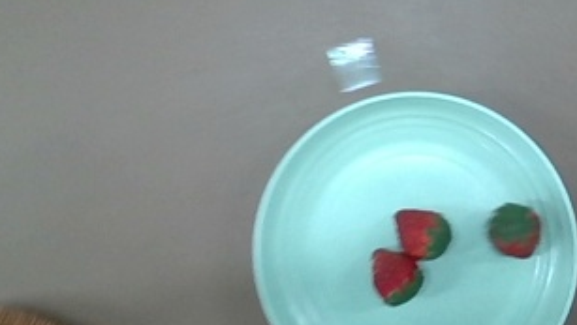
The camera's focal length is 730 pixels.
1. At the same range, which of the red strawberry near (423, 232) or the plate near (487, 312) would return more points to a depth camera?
The plate.
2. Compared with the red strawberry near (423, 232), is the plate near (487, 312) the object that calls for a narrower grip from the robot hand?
No.
